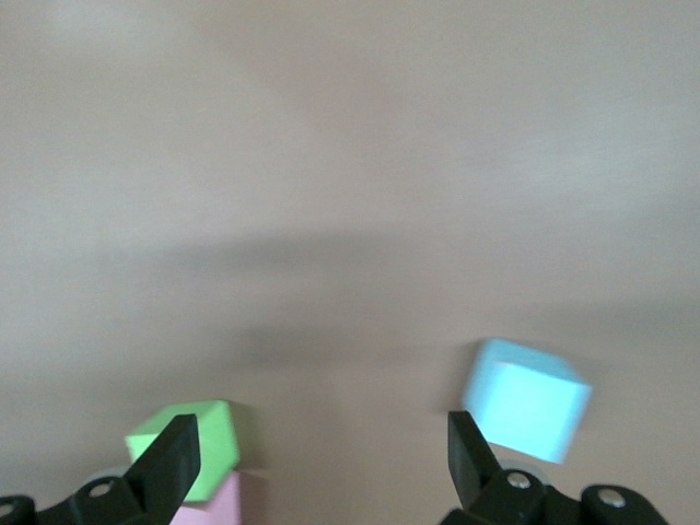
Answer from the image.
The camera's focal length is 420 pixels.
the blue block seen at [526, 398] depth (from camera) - 29.5 cm
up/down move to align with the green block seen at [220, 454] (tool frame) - 13.6 cm down
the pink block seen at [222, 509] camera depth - 37.4 cm
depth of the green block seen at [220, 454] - 38.0 cm
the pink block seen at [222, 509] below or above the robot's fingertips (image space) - below
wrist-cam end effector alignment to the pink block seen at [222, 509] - 10.3 cm left and 18.2 cm down
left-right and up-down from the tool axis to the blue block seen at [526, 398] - 13.4 cm right and 4.9 cm down
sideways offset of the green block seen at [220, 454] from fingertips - 10.7 cm left
